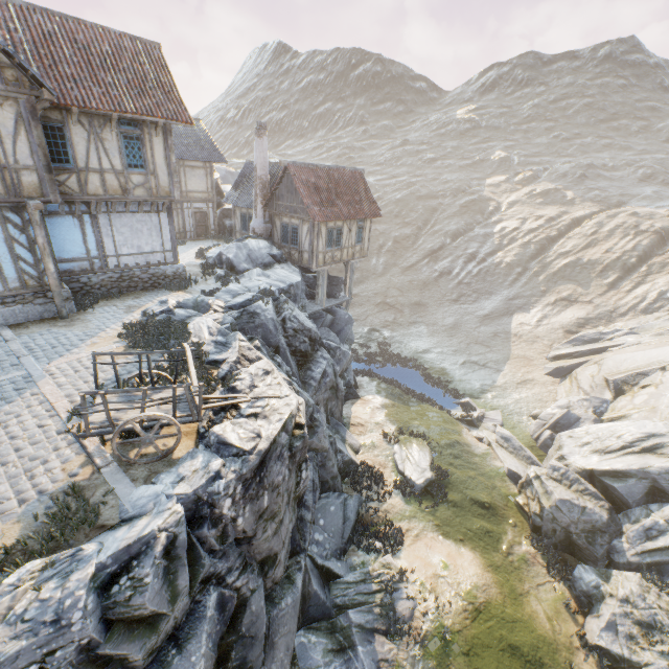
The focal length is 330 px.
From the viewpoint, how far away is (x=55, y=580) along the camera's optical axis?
4.63 m

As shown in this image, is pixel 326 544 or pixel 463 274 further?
pixel 463 274

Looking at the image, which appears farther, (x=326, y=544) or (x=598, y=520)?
(x=598, y=520)

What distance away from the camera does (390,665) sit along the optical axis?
31.4 feet

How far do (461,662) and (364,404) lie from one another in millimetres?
14081

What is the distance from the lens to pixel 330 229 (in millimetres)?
21547

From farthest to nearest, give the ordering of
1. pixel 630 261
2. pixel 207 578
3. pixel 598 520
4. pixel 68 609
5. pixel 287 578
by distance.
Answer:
pixel 630 261, pixel 598 520, pixel 287 578, pixel 207 578, pixel 68 609

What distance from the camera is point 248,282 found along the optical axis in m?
17.2

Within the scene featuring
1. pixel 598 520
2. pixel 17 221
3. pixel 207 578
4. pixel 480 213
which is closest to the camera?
pixel 207 578

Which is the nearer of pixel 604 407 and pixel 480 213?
pixel 604 407

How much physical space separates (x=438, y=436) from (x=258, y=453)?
16.0 metres

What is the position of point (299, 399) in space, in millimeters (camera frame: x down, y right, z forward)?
(1859, -996, 9516)

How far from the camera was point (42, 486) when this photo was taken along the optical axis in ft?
20.0

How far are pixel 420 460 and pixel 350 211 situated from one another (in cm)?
1598

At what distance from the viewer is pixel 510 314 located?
35.5 m

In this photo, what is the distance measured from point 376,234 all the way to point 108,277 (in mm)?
41277

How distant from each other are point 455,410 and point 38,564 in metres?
24.1

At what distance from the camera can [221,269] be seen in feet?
63.8

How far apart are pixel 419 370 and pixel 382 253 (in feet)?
75.4

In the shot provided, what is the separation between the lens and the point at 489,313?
3609 cm

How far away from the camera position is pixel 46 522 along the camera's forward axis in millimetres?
5379

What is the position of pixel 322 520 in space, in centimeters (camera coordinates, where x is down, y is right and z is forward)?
(684, -44, 1234)

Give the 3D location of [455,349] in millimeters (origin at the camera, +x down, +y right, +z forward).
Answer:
(1471, 11719, 32469)
